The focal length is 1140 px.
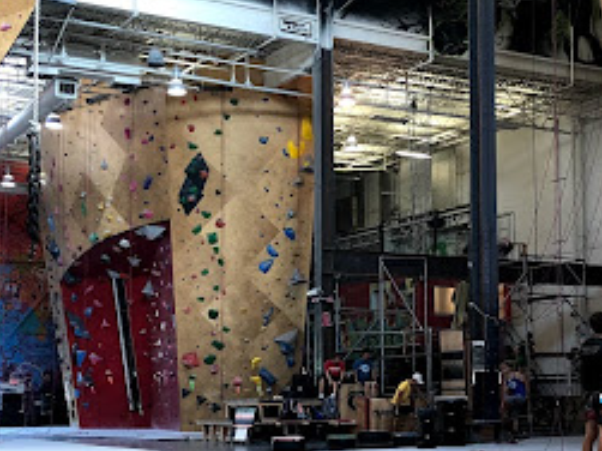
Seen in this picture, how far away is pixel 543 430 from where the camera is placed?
16907 mm

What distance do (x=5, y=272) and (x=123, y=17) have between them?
12.3m

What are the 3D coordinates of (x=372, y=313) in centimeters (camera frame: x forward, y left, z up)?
(2115, -133, -162)

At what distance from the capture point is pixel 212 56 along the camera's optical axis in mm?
19249

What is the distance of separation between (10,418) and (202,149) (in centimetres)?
1014

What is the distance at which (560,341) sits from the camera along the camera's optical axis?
20.5 m

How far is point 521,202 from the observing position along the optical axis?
2216 cm

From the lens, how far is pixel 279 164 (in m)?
19.3

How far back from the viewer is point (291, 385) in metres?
17.9

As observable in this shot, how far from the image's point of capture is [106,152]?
816 inches

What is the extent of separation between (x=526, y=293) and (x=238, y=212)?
16.2 ft

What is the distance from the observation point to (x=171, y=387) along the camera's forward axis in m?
19.8

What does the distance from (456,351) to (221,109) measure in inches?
223

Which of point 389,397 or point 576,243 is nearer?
point 389,397

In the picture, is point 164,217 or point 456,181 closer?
point 164,217

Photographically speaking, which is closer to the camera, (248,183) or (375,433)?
(375,433)

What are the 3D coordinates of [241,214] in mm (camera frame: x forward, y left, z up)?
(19165, 969, 180)

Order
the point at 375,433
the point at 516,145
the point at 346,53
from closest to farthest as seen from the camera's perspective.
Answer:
the point at 375,433
the point at 346,53
the point at 516,145

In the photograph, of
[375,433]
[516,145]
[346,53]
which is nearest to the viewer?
[375,433]

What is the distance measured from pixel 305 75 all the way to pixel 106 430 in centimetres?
768

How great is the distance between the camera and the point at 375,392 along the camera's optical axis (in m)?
16.3

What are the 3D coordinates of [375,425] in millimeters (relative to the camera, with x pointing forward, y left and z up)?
(15482, -1008, -2706)

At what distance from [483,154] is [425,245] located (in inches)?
413
